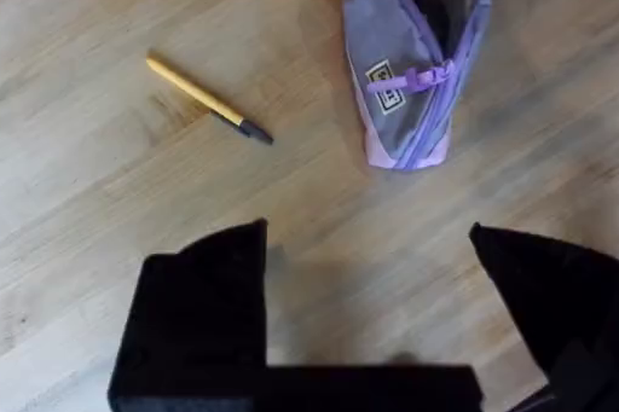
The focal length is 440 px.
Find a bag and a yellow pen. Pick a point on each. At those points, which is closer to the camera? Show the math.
Bag: at (412, 30), depth ≈ 34.9 cm
Yellow pen: at (225, 112), depth ≈ 40.8 cm
Depths: 34.9 < 40.8
Answer: bag
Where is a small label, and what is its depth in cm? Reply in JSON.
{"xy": [391, 99], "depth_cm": 35.5}
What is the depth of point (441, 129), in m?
0.344
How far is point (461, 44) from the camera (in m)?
0.321
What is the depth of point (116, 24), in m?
0.439
